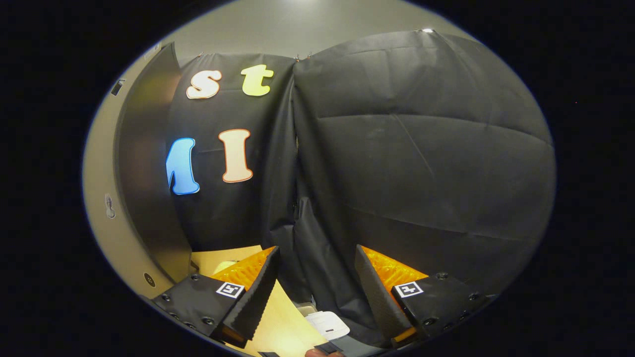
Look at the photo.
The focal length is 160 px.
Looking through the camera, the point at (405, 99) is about 0.370 m away.
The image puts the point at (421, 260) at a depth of 0.366 m.
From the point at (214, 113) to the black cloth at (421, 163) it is 0.854 m.
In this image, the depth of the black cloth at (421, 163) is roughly 0.369 m.
